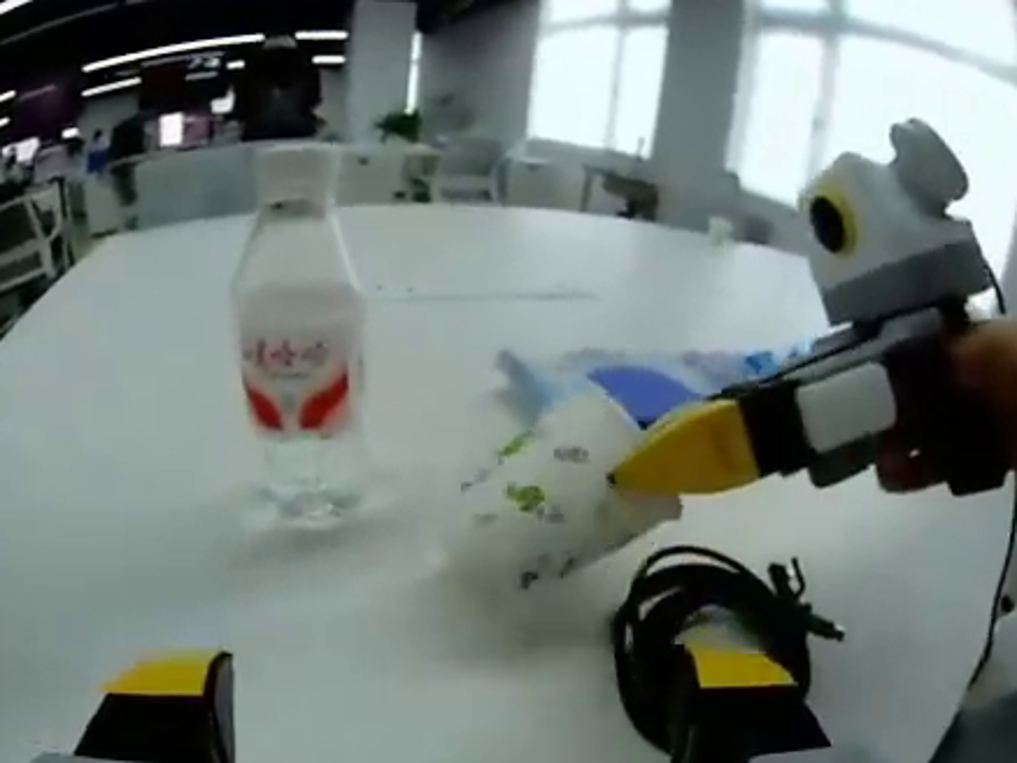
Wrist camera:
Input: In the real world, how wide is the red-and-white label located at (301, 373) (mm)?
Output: 46 mm.
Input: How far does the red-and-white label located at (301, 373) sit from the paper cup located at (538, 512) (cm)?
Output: 10.4 cm.
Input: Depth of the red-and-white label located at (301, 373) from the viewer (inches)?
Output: 7.3 in.
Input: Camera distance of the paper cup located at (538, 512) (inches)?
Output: 6.8 in.
